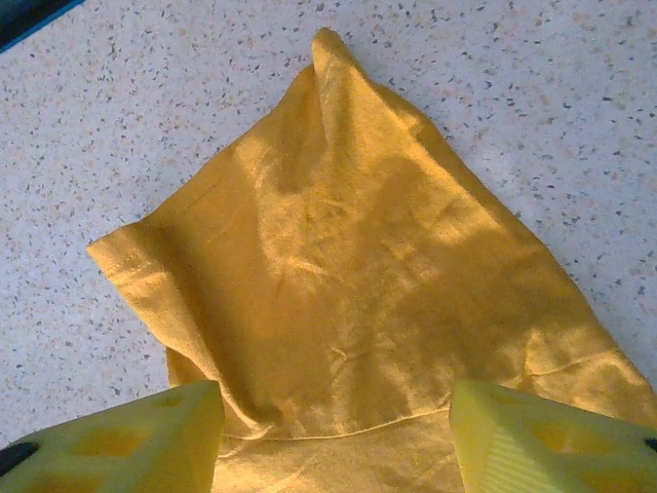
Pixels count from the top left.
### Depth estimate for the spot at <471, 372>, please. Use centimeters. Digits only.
16.9

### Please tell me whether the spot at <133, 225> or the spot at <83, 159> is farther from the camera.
spot at <83, 159>

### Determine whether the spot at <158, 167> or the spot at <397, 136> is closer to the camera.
spot at <397, 136>

